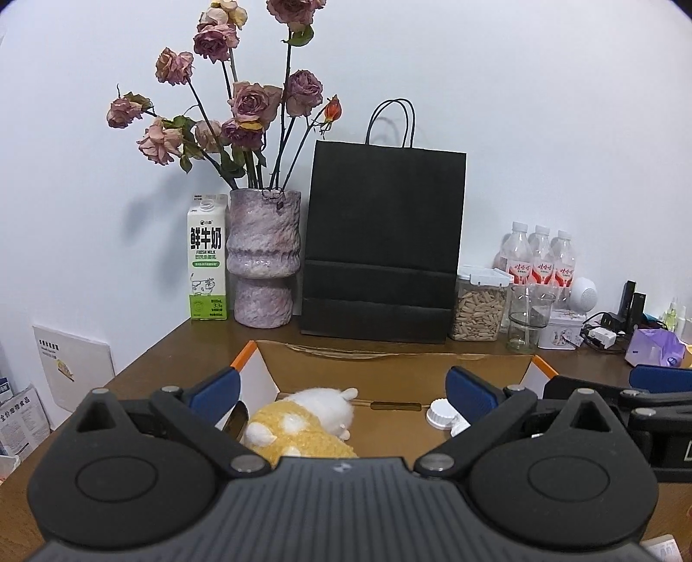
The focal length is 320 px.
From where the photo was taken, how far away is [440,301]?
53.9 cm

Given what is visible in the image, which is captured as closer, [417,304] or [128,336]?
[417,304]

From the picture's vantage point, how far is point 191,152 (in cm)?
45.6

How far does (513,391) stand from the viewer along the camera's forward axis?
9.9cm

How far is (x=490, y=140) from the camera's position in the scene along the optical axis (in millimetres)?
572

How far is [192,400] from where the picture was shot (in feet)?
0.342

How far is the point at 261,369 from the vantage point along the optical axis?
1.107 feet

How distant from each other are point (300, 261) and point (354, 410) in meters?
0.316

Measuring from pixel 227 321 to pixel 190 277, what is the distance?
4.40 inches

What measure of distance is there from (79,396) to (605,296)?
5.375 feet

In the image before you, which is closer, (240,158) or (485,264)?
(240,158)

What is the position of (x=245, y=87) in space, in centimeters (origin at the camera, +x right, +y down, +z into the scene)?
(-13.9, -28.5, 37.7)

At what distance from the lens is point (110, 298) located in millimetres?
704

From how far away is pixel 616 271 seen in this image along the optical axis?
62.0 centimetres

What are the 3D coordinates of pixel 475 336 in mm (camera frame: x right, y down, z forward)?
(247, 89, 565)

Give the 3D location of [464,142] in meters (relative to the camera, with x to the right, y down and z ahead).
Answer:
(0.247, -0.301, 0.577)

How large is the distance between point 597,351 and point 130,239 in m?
1.093

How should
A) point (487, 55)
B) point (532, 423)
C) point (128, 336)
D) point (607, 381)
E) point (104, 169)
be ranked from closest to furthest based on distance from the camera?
point (532, 423) → point (607, 381) → point (487, 55) → point (104, 169) → point (128, 336)

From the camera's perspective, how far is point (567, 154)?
1.841 ft

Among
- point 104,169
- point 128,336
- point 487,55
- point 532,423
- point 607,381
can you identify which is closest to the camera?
point 532,423

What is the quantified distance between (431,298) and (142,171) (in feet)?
2.287

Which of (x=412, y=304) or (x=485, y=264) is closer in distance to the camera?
(x=412, y=304)

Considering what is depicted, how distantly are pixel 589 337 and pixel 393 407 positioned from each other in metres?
0.528
